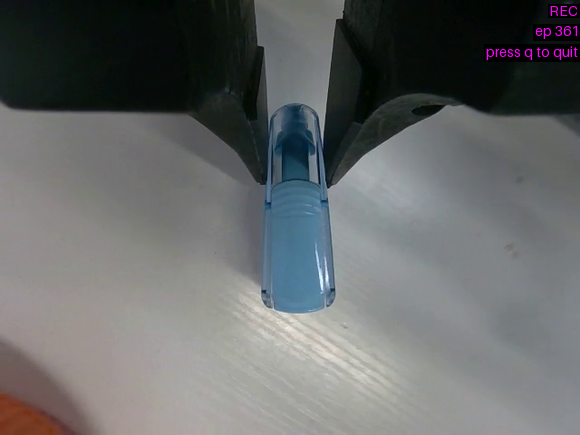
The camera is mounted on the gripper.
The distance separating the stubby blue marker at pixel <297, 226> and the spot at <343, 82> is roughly 0.055 metres.
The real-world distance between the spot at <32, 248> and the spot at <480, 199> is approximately 0.222 metres.
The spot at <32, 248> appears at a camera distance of 0.159 metres.
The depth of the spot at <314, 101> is 0.184 metres.
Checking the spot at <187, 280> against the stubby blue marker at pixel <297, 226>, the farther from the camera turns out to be the spot at <187, 280>.
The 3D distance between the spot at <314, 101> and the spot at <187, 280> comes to 0.110 metres.
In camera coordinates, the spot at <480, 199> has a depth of 0.188 metres.
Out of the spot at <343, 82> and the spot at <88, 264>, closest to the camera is the spot at <343, 82>.
